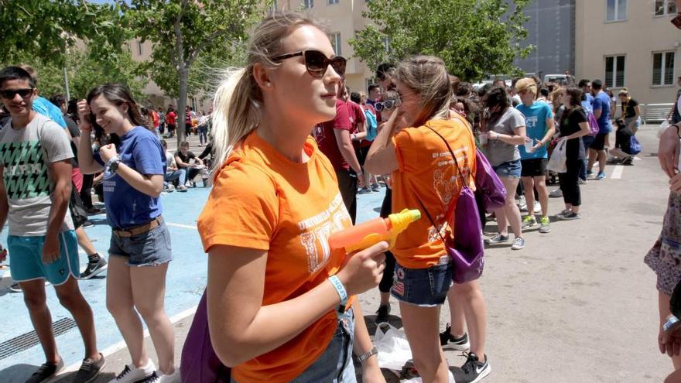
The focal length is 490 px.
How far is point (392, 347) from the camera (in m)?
3.500
